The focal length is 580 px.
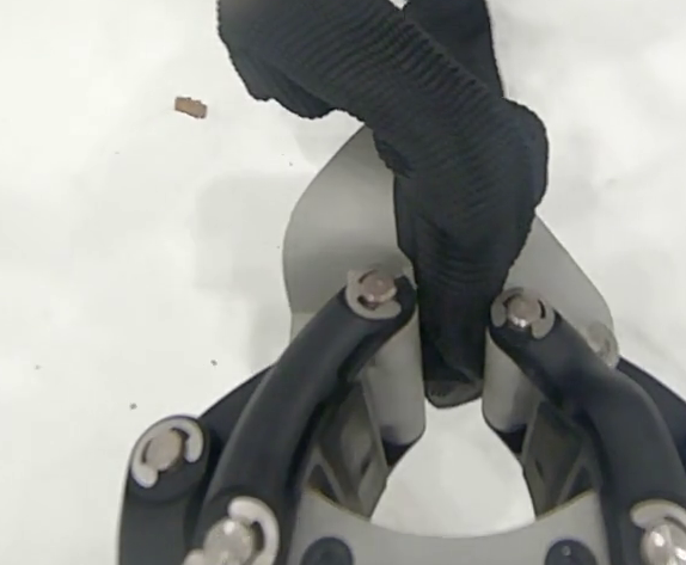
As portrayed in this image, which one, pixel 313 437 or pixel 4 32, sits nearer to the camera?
pixel 313 437

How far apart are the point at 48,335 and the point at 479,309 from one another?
152 millimetres

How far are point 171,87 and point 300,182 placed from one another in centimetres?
5.2

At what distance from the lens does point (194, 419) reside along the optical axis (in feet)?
0.282

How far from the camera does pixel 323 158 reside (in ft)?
0.602

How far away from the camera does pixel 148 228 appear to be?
191 millimetres

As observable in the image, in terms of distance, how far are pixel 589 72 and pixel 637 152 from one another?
3.2cm

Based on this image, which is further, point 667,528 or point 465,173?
point 465,173

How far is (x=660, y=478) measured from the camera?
64 millimetres

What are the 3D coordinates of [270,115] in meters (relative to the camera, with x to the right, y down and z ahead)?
(-0.024, -0.053, 0.184)

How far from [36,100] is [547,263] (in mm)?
173

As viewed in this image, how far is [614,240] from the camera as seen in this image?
0.175 meters

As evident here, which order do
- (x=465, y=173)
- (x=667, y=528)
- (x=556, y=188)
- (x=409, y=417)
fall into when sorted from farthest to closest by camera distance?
(x=556, y=188) > (x=409, y=417) > (x=465, y=173) > (x=667, y=528)

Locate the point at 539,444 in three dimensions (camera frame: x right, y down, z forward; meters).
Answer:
(0.028, 0.023, 0.084)

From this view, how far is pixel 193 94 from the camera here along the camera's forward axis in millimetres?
187

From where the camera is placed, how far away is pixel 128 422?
0.194 m

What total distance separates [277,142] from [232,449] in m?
0.125

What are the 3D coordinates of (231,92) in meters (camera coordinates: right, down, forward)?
(-0.037, -0.061, 0.185)

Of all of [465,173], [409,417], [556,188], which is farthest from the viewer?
[556,188]

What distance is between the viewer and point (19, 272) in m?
0.196

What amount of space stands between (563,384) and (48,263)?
16.9 centimetres

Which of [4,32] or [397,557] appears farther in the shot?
[4,32]

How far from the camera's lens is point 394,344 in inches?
3.43
